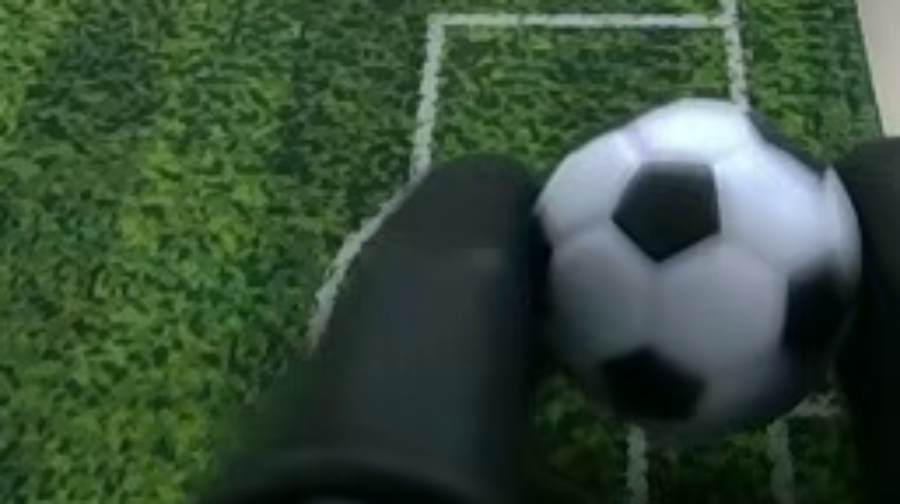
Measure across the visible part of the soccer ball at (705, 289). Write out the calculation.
Actual size ≈ 2.2 cm
Opposite edges: (681, 103), (724, 429)
Apparent size = sqrt((724 - 681)^2 + (429 - 103)^2) = 329 px
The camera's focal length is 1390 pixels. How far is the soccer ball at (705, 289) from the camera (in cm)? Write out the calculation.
Depth = focal length * actual size / apparent size = 1390 * 2.2 / 329 = 9.3 cm
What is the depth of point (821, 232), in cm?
8.8
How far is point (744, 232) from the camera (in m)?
0.087
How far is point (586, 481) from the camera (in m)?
0.103
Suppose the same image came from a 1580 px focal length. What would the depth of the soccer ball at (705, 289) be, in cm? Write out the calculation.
Depth = focal length * actual size / apparent size = 1580 * 2.2 / 329 = 10.6 cm
